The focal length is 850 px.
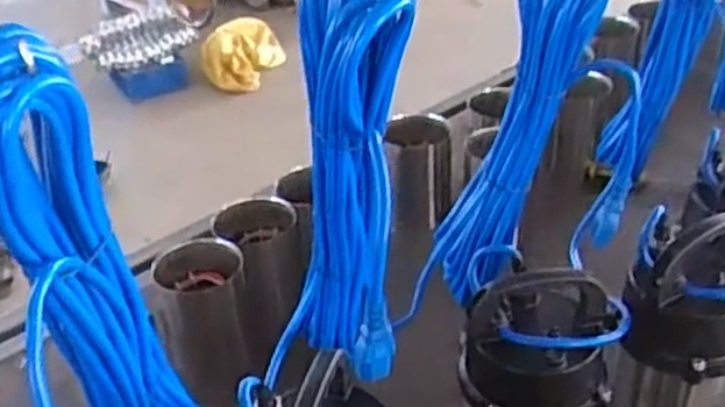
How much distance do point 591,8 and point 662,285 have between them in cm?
24.6

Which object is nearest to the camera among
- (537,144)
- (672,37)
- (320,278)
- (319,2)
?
(319,2)

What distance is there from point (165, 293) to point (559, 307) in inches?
24.72

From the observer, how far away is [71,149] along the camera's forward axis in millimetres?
454

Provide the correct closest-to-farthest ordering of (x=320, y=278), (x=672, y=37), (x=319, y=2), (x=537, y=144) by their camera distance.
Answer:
(x=319, y=2)
(x=320, y=278)
(x=537, y=144)
(x=672, y=37)

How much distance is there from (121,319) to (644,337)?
0.472 m

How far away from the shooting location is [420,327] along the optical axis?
1.141 m

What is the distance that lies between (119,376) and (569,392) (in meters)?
0.384

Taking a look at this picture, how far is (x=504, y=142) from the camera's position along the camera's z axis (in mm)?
763

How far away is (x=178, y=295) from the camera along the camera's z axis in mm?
1185

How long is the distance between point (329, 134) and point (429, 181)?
86.2cm

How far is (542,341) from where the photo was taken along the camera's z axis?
28.14 inches

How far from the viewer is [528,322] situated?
755 mm

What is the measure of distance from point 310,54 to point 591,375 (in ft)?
1.222

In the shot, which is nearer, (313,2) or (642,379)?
(313,2)

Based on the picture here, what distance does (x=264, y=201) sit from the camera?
4.236 feet

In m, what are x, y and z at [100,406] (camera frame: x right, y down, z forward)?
(-0.167, 0.130, 0.535)

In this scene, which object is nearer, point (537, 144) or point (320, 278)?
point (320, 278)

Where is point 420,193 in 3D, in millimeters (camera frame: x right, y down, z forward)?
(97, -16, 1441)

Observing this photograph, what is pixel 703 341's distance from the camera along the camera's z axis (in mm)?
751

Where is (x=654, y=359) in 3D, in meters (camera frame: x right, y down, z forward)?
(0.264, 0.142, 0.770)

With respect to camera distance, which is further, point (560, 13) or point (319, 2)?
point (560, 13)

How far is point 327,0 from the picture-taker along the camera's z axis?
534 millimetres
